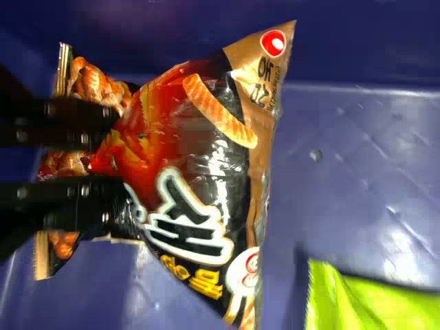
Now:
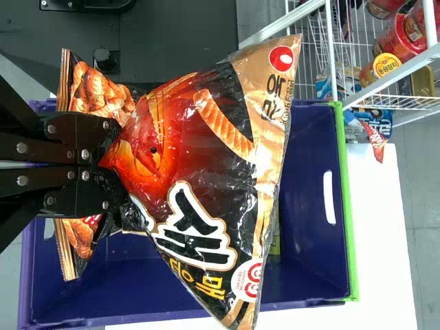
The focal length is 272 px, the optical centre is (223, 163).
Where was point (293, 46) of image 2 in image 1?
moved
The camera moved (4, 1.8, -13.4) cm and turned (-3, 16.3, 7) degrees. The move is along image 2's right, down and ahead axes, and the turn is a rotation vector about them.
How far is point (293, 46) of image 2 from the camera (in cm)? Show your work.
Same point in image 1: it moved, so can't triangulate
Depth by eye: about 13.4 cm
